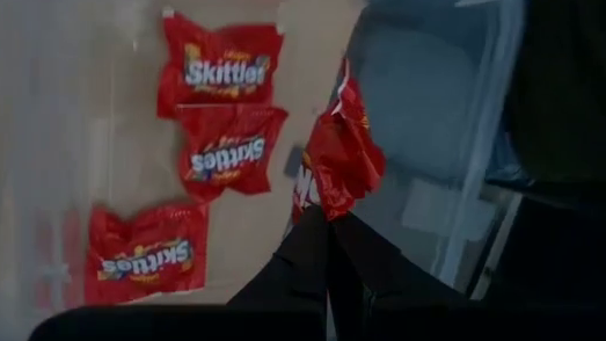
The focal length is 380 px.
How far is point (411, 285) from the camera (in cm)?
6.2
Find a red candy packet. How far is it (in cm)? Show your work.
Position in the image: (224, 60)
Edge pixels: (165, 64), (275, 71)
Span in the image = √((275 − 165)² + (71 − 64)²) = 110 px
Actual span ≈ 7.3 cm
Distance = focal length × actual span ÷ span in the image = 380 × 7.3 ÷ 110 = 25.2 cm
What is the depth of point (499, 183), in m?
0.717
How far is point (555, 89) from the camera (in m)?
0.535
